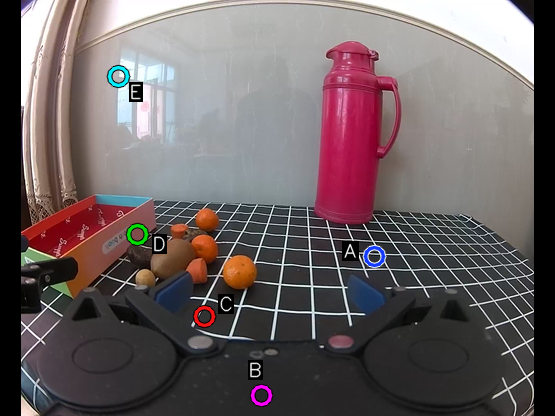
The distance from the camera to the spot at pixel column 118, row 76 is 19.8 in.
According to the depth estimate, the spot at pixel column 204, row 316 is 8.7 in from the camera.
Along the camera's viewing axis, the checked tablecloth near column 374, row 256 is 13.6 in out.
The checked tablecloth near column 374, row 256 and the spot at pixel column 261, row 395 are 13.7 in apart.
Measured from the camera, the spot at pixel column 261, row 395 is 1.5 in away.
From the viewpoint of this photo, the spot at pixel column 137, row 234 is 13.9 in away.
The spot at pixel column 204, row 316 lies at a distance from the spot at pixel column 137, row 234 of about 8.5 in.
